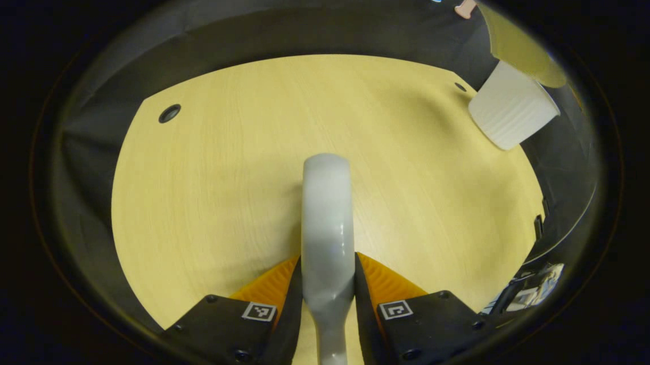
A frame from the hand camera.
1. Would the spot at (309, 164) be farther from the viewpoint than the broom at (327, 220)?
Yes.
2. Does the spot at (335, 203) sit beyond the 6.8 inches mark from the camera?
No.
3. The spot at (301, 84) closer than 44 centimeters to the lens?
Yes.
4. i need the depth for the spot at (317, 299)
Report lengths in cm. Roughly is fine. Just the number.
11
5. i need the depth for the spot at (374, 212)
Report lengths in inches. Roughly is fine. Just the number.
8
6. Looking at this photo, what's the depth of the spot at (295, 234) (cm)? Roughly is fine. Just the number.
19
